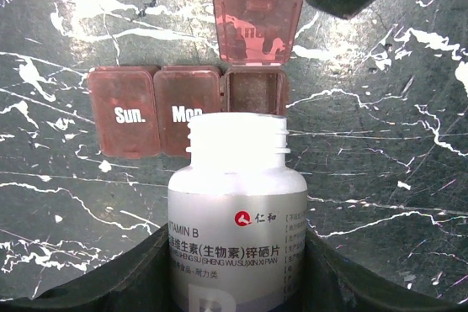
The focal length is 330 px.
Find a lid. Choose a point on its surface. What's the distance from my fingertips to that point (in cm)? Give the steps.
Where the fingertips would meet: at (237, 232), depth: about 14.9 cm
Lid: at (257, 18), depth: about 10.7 cm
Ahead = object depth - fingertip depth = 10.7 - 14.9 = -4.2 cm
Right of the fingertips: about 0.7 cm
Down from the fingertips: about -7.5 cm
Straight-line distance = sqrt(ahead^2 + right^2 + down^2) = sqrt((-4.2)^2 + 0.7^2 + (-7.5)^2) = 8.6 cm
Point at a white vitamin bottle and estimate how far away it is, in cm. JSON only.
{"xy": [239, 203], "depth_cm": 9.8}
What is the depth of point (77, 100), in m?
0.17
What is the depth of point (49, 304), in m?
0.06
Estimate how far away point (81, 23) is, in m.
0.15
